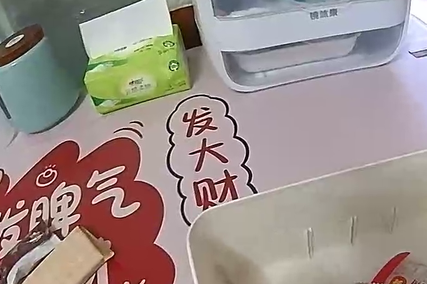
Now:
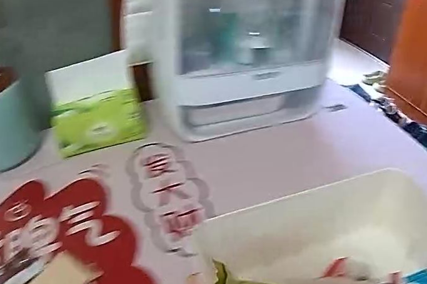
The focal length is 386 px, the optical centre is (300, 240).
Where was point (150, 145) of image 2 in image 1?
[195, 97]
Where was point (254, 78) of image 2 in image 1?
[310, 16]
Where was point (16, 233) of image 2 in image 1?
[41, 201]
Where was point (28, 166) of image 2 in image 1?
[66, 125]
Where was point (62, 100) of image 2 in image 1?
[95, 53]
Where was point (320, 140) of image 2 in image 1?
[399, 91]
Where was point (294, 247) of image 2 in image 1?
[342, 235]
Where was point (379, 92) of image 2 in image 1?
out of view
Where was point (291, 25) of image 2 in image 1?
out of view
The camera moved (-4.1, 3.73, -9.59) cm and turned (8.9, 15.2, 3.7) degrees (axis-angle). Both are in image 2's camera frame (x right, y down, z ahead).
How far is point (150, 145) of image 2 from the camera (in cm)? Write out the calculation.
Same point in image 1: (195, 97)
Lens distortion: too large to triangulate
Depth by eye ≈ 51.9 cm
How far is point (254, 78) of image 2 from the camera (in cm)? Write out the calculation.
Same point in image 1: (310, 16)
Lens distortion: too large to triangulate
Depth by eye ≈ 47.8 cm
